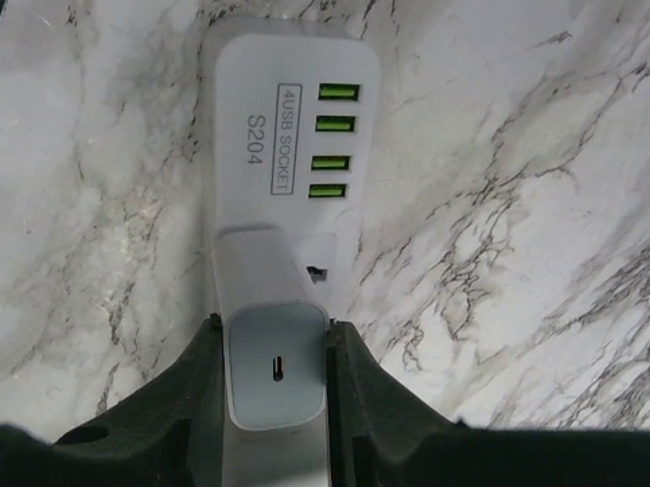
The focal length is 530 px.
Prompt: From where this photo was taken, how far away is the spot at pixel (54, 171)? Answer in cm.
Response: It's roughly 17.2 cm from the lens.

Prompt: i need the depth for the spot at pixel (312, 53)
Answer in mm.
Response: Around 148 mm.

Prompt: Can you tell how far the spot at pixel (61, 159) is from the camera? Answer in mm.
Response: It's roughly 170 mm from the lens.

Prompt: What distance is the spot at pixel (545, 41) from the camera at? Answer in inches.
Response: The camera is 7.9 in from the spot at pixel (545, 41).

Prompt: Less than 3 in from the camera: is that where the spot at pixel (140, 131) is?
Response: No.

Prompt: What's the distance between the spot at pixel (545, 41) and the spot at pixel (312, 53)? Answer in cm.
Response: 10.3 cm or so.

